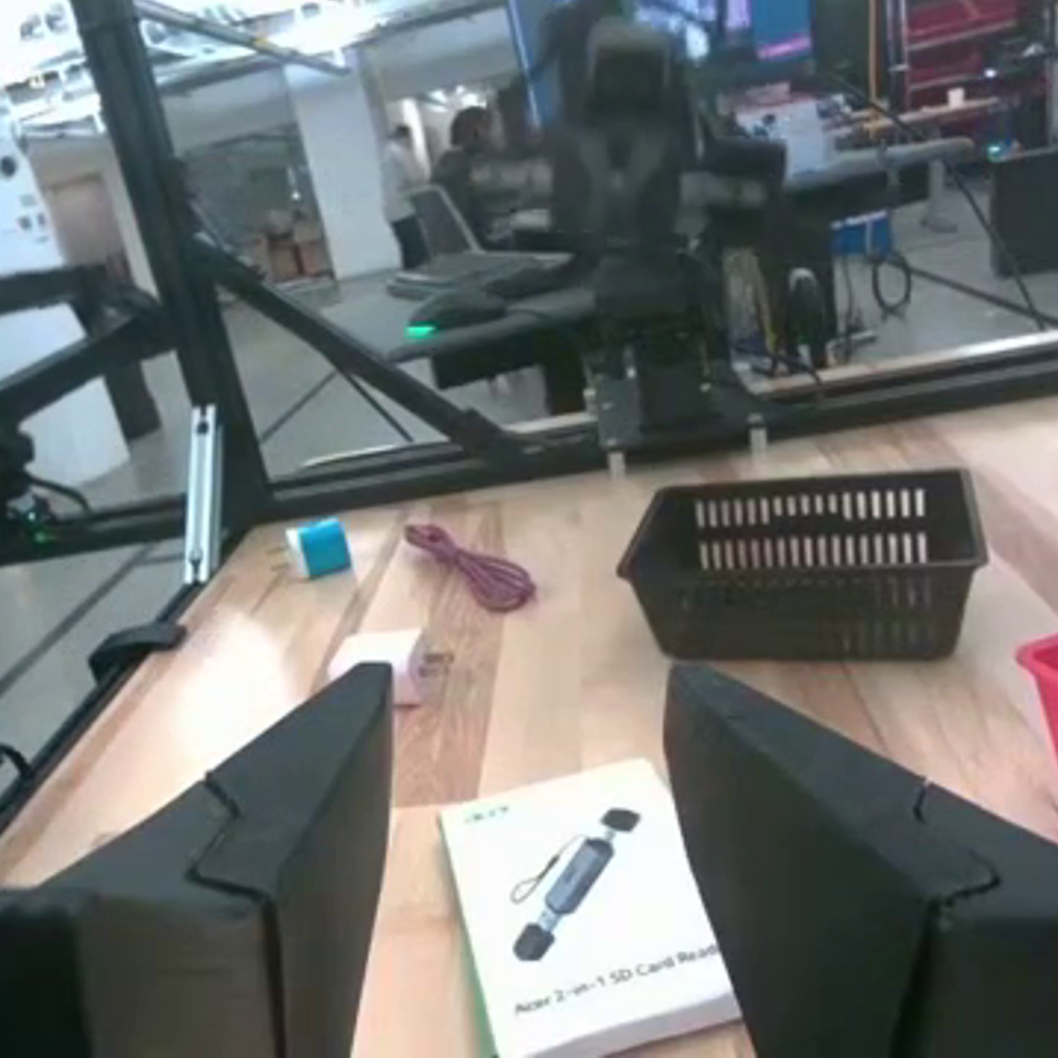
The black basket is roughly 149mm across.
